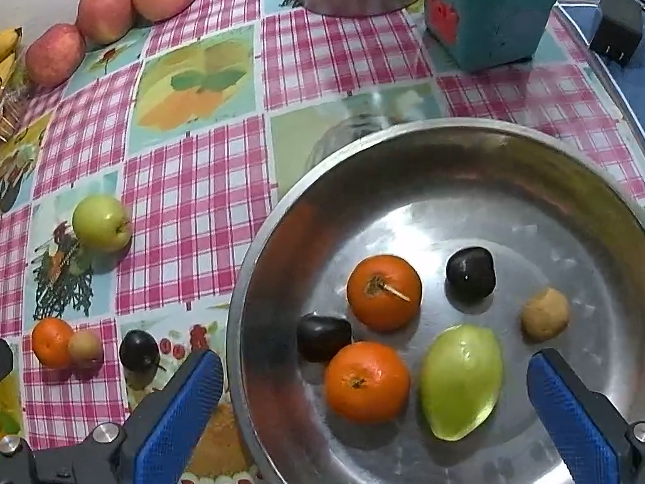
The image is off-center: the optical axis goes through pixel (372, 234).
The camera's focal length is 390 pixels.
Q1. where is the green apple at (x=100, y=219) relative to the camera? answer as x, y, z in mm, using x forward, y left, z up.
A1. (197, 170, 16)

